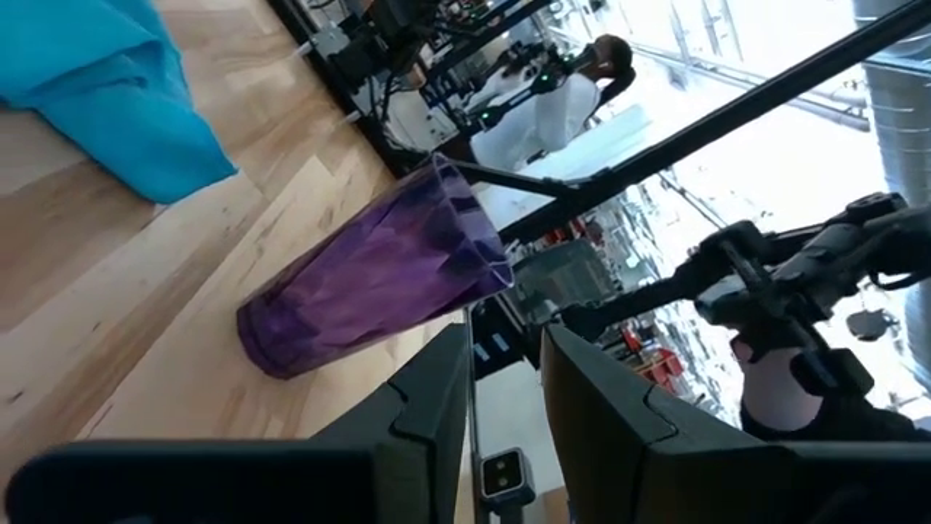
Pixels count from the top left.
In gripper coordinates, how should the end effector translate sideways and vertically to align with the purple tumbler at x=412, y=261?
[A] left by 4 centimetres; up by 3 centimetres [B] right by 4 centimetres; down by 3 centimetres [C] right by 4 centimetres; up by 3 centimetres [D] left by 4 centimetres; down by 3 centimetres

D

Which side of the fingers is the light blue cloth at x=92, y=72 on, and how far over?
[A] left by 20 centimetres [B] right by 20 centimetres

A

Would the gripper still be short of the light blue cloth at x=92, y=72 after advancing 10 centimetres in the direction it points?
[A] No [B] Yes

B

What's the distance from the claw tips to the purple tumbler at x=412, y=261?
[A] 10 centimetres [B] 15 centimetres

B

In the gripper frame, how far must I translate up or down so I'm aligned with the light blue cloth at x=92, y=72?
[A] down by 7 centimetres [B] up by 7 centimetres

B

